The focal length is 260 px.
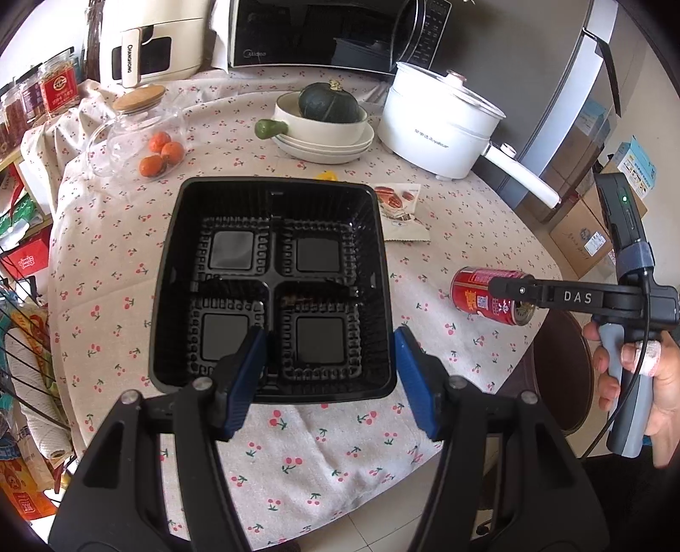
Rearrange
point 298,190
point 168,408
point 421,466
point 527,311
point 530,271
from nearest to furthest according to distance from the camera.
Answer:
1. point 168,408
2. point 298,190
3. point 527,311
4. point 421,466
5. point 530,271

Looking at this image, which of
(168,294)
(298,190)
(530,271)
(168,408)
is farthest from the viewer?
(530,271)

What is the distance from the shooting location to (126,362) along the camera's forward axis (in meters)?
0.176

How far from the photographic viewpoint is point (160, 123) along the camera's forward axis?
332 mm

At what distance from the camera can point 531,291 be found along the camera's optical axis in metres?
0.149

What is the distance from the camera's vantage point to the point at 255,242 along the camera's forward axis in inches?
5.86

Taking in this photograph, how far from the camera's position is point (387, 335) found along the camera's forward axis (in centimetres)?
11.7

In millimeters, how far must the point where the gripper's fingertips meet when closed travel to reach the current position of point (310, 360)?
17

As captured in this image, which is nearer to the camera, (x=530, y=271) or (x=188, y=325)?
(x=188, y=325)

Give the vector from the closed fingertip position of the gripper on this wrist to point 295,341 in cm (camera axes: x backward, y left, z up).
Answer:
(-0.4, 1.8, -0.5)

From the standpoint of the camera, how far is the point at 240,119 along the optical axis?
0.436 meters

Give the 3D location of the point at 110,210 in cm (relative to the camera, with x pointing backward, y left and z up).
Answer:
(-26.2, 30.2, 7.8)

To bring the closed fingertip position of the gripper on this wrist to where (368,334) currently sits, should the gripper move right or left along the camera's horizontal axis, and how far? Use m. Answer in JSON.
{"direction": "right", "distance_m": 0.021}

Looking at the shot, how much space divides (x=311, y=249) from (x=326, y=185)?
0.038 meters

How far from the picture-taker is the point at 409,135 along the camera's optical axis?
1.334 ft

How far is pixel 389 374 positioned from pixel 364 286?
0.167 ft

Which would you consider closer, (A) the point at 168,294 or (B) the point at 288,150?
(A) the point at 168,294

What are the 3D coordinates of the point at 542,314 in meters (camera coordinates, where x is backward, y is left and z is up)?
(-0.298, -0.330, -0.074)

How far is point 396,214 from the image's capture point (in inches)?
13.26

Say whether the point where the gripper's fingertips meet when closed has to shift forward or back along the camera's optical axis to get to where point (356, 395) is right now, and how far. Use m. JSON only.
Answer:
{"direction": "back", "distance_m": 0.024}

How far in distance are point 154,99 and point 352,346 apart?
381 millimetres

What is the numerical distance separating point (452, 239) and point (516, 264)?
0.138 metres

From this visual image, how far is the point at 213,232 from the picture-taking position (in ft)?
0.484

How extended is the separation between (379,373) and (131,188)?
1.309 ft

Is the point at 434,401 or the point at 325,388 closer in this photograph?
the point at 434,401

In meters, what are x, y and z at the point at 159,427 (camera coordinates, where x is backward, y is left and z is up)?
(-0.062, 0.057, -0.054)

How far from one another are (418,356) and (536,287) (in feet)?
0.405
